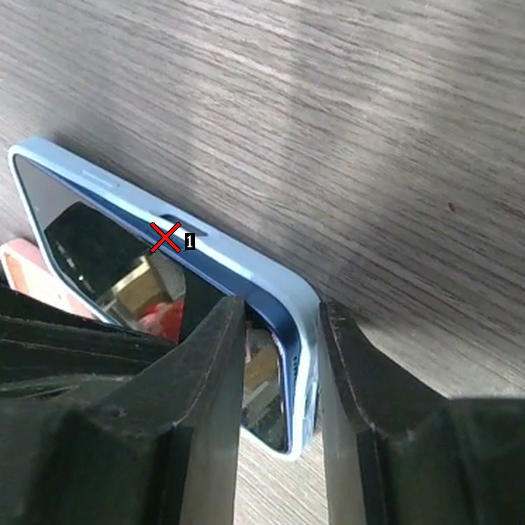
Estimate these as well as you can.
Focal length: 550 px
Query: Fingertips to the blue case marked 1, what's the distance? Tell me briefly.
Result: My estimate: 1.8 inches.
